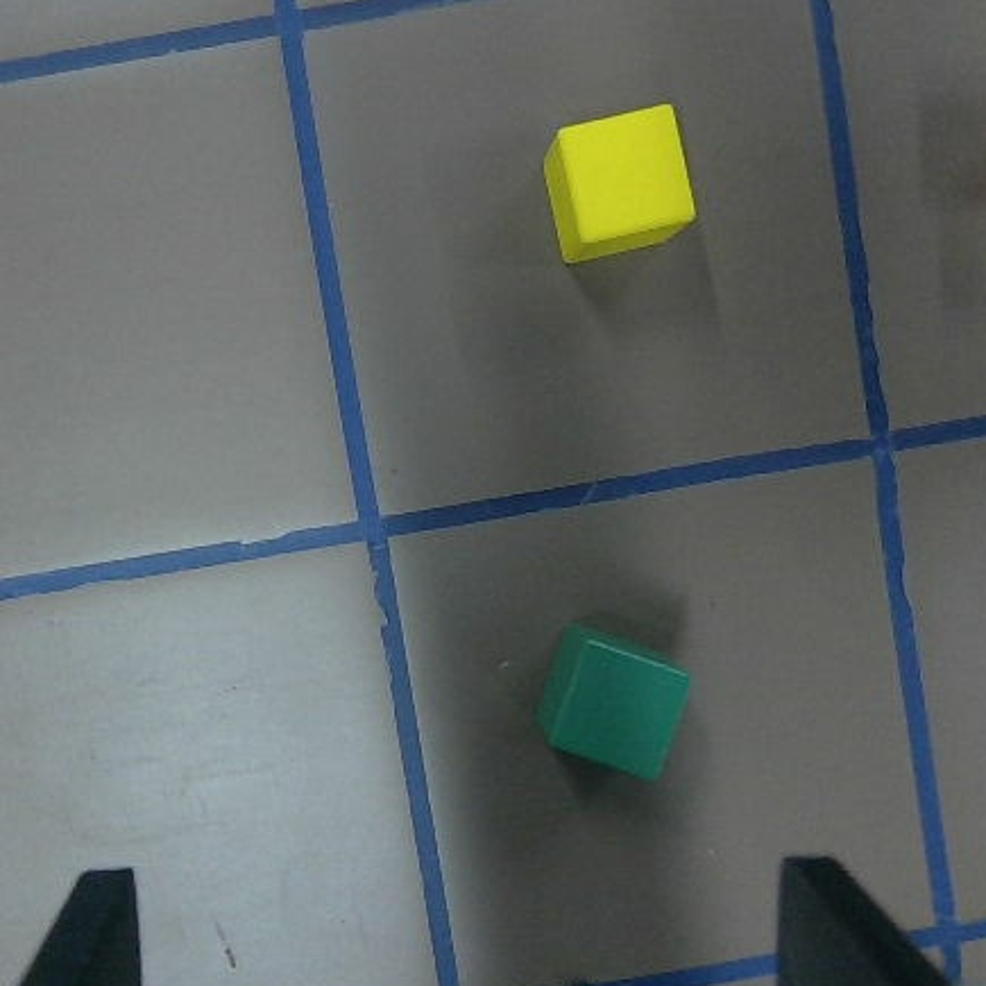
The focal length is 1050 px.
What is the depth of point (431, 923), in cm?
50.6
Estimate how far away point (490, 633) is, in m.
0.499
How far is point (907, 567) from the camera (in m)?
0.495
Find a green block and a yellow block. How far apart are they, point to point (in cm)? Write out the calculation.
Green block: pixel (613, 708), depth ≈ 44.7 cm
Yellow block: pixel (617, 175), depth ≈ 44.0 cm
Gap across the image ≈ 22.4 cm
Depth gap = 44.7 - 44.0 = 0.7 cm
Straight-line distance = √(gap across the image² + depth gap²) = √(22.4² + 0.7²) = 22.4 cm
